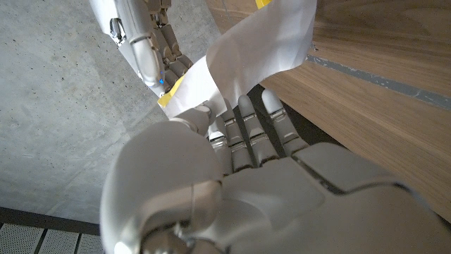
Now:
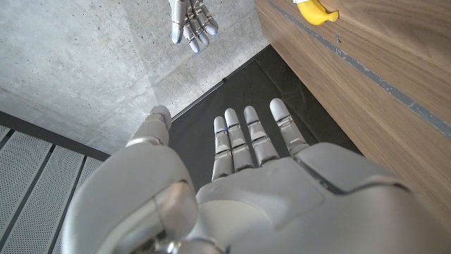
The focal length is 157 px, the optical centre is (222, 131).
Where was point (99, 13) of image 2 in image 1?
[62, 64]
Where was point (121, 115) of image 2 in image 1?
[93, 169]
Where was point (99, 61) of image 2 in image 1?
[64, 113]
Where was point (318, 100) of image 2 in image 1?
[304, 115]
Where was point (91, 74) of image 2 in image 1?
[54, 128]
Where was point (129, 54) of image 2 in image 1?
[99, 101]
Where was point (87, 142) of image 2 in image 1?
[48, 211]
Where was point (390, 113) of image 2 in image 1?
[391, 109]
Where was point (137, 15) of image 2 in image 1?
[106, 62]
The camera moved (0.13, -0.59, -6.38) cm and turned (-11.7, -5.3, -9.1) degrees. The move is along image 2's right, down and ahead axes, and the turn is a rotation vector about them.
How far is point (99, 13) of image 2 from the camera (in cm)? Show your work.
Same point in image 1: (62, 64)
Lens distortion: small, but non-square pixels can throw off triangulation
Depth by eye ≈ 70.6 cm
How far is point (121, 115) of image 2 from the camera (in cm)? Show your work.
Same point in image 1: (93, 169)
Lens distortion: small
Corrected for the turn = (93, 169) rotated by (11.7, 5.3, 9.1) degrees = (116, 117)
Shift in x = 116 − 121 = -5 px, too small to triangulate
Depth by eye ≈ 112.0 cm
